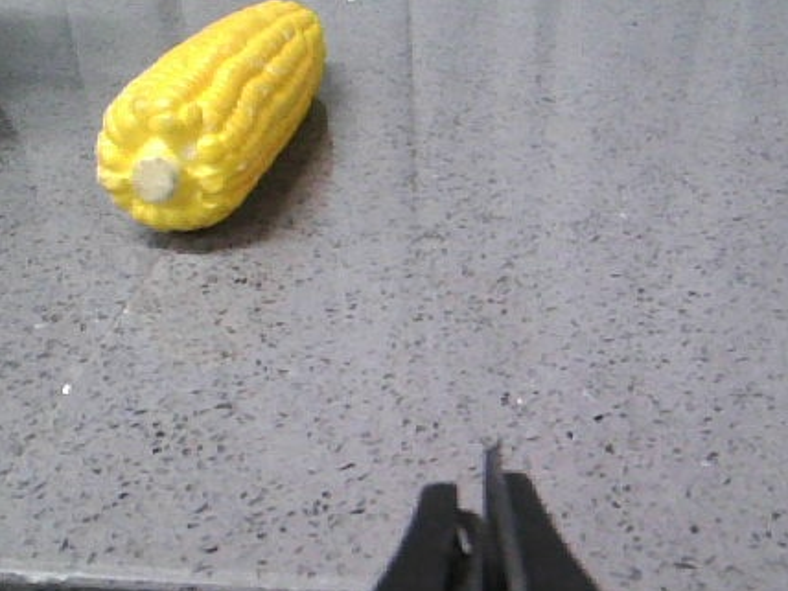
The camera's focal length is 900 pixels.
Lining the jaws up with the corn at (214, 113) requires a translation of 8 cm to the left and 3 cm up.
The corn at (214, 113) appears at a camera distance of 27 cm.
